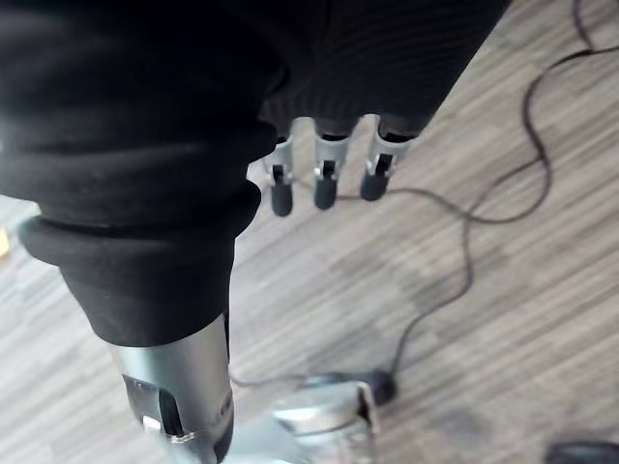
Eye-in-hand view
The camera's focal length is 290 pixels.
Query: Depth to the surface at (341, 341), please.
(1) 24.6 centimetres (2) 50.6 centimetres (3) 11.9 centimetres
Result: (2)
Query: The surface at (429, 157) — depth?
(1) 30.5 centimetres (2) 52.3 centimetres
Result: (2)
Query: Compare the surface at (34, 308) with the surface at (315, 275): which one is closer to the camera?
(1) the surface at (34, 308) (2) the surface at (315, 275)
Result: (2)
Query: Range to the surface at (303, 87)?
(1) 6.9 centimetres (2) 3.4 centimetres
Result: (1)
Query: Find the depth of the surface at (486, 319).
(1) 29.3 centimetres (2) 44.0 centimetres (3) 19.5 centimetres
Result: (2)
